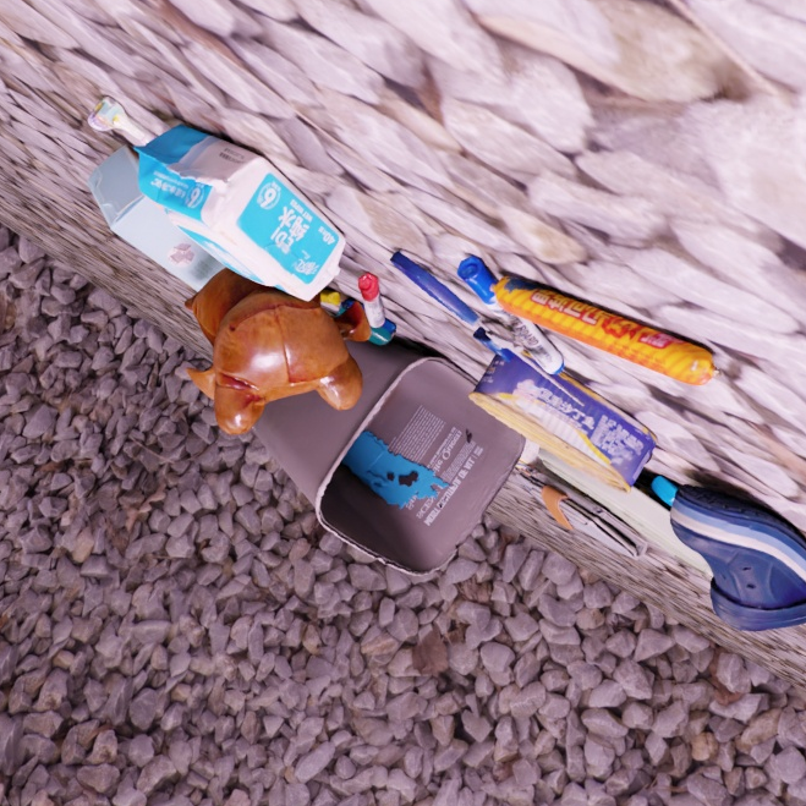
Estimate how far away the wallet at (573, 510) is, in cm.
119.6
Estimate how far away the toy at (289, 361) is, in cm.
89.1
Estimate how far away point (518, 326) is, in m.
0.726
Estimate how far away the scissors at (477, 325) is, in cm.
76.6
